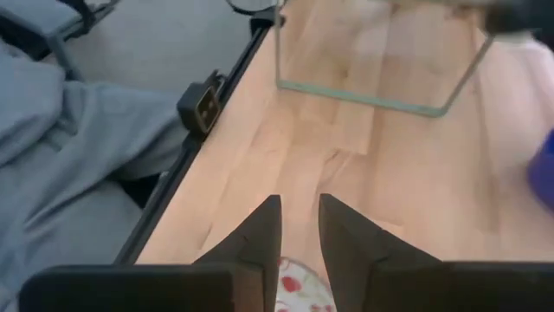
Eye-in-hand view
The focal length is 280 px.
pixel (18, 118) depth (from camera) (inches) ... 20.5
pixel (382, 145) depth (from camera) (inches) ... 13.6
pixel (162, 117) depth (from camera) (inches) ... 25.3
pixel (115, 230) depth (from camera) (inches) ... 20.5
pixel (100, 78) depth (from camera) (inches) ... 70.8
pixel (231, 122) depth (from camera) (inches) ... 14.8
